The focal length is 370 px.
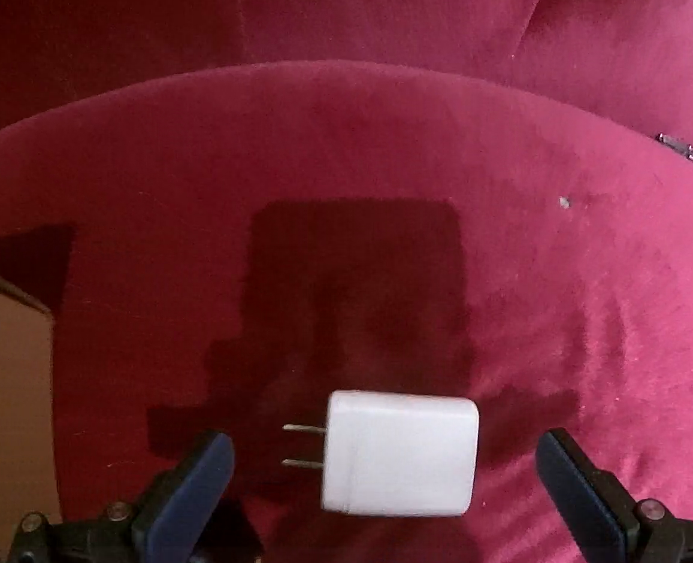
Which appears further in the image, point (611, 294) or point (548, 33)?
point (548, 33)

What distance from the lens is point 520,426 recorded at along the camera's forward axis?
0.133m

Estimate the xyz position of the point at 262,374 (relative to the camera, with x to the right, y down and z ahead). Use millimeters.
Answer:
(-34, 36, 140)

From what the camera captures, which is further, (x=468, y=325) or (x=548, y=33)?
(x=548, y=33)

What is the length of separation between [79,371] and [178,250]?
0.077 m

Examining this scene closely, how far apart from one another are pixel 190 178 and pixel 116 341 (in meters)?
0.086

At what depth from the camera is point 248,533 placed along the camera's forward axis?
120mm

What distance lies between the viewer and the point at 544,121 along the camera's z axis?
194 mm

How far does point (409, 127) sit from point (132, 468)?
0.698 feet

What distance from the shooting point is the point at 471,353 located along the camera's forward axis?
0.143m

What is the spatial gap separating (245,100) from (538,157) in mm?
170

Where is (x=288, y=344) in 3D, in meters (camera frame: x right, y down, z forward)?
(-0.023, 0.025, 0.144)

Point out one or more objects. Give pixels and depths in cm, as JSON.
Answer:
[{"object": "white plug charger", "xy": [401, 453], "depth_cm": 10.7}]

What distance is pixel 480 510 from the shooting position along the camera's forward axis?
0.403 feet

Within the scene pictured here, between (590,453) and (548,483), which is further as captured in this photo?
(590,453)

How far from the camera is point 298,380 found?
0.139 metres

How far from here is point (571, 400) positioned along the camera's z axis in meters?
0.136

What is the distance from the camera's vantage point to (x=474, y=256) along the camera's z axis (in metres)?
0.157
